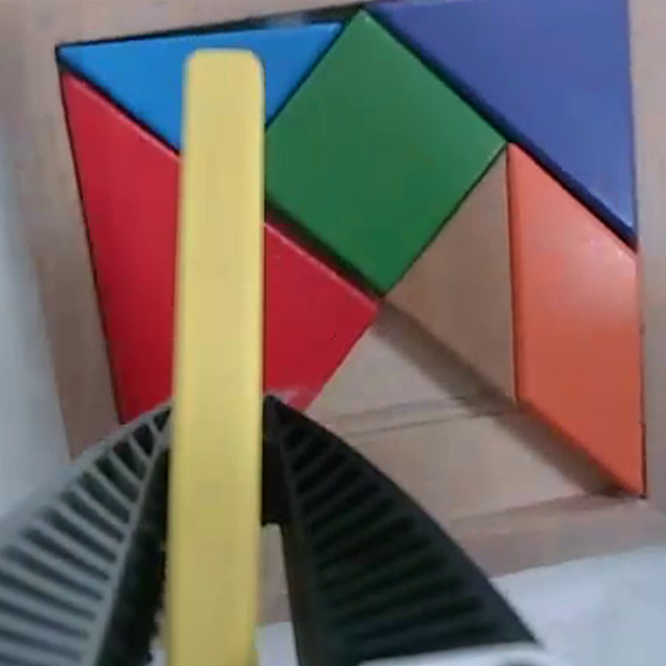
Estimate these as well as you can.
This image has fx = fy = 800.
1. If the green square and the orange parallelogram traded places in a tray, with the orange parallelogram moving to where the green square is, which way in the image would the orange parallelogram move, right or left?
left
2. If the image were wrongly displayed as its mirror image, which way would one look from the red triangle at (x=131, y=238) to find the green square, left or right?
left
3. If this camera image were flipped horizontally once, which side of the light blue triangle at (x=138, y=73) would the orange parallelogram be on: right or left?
left
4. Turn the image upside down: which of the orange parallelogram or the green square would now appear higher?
the orange parallelogram
